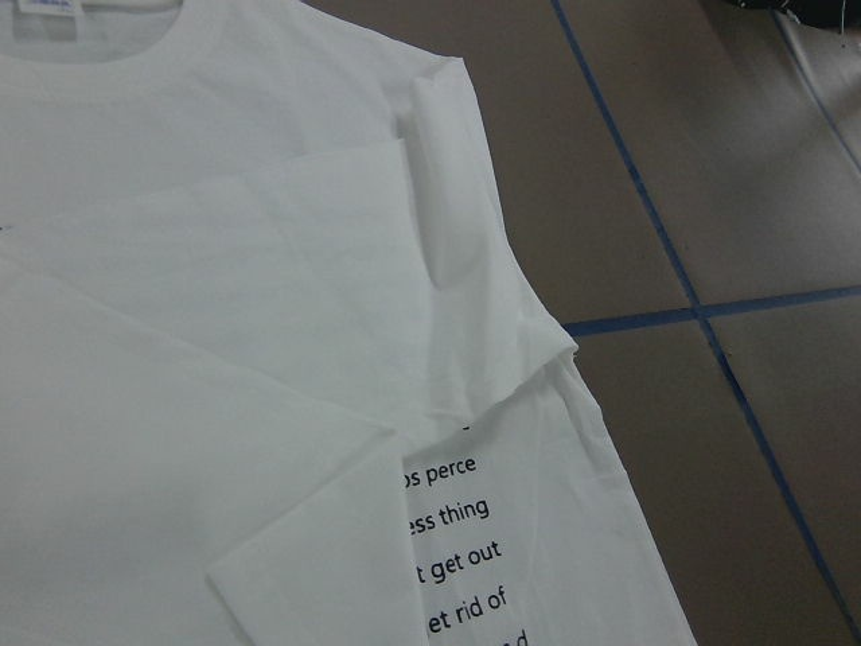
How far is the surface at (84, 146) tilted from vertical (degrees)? 88
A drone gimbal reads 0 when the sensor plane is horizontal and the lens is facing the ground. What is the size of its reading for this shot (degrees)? 37
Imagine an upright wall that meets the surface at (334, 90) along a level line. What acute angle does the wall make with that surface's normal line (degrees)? 0
